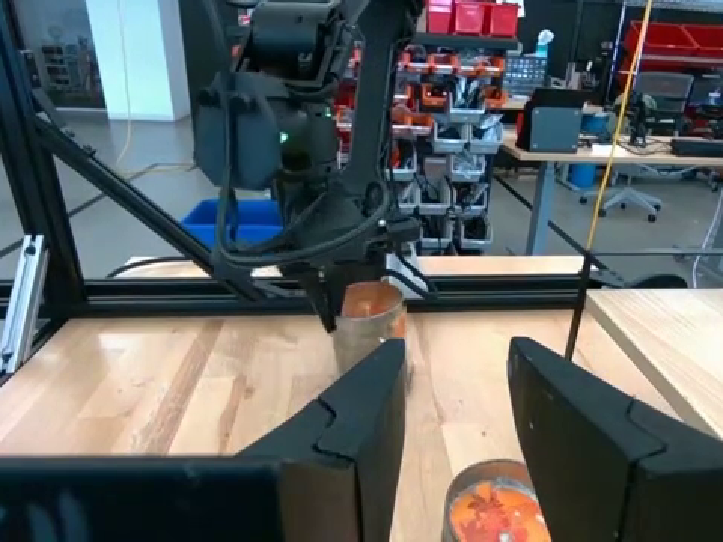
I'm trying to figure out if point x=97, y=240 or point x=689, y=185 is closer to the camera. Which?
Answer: Point x=97, y=240 is in front.
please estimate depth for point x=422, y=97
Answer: Depth: 207 cm.
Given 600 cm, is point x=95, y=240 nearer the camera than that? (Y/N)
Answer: Y
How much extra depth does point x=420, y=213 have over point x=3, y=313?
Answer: 162 cm farther.
